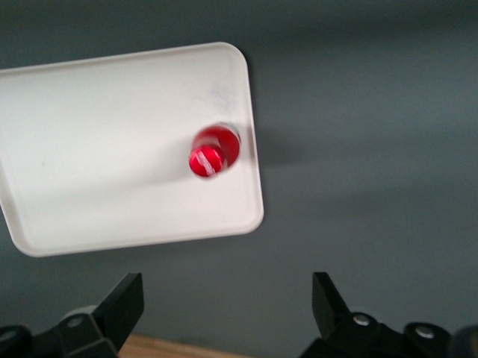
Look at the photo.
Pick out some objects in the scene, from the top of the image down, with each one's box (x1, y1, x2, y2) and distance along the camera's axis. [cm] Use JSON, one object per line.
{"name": "white tray", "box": [0, 43, 263, 257], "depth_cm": 40.8}
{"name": "red bottle", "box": [189, 123, 240, 178], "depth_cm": 23.4}

